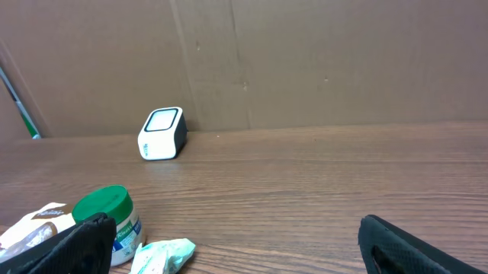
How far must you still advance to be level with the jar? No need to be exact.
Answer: Around 17cm forward.
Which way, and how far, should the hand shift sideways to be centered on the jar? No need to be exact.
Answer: Something like 17cm left.
